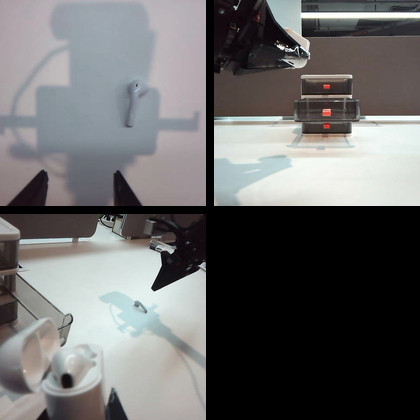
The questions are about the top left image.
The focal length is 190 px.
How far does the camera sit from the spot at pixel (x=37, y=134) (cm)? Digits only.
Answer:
18.9
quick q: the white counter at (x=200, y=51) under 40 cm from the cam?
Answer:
Yes
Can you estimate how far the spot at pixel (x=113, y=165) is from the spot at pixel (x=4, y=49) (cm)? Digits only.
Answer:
15.1
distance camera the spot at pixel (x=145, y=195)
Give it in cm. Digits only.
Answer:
19.8
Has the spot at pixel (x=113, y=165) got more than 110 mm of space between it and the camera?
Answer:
Yes
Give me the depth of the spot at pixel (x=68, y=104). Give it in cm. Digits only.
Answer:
18.5
